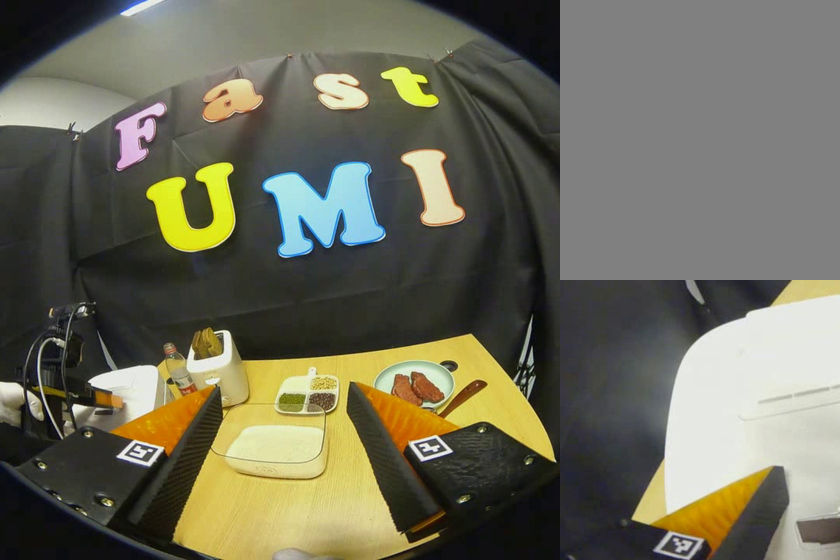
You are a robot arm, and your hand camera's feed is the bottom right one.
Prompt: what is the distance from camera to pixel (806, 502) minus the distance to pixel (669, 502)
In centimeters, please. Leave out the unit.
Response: -4.5

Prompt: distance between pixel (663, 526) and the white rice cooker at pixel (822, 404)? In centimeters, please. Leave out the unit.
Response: 14.7

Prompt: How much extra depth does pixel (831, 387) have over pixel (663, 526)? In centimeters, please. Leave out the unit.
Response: 7.8

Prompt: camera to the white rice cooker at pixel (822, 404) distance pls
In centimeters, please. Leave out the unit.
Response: 19.1

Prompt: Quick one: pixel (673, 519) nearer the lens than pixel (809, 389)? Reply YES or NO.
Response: YES

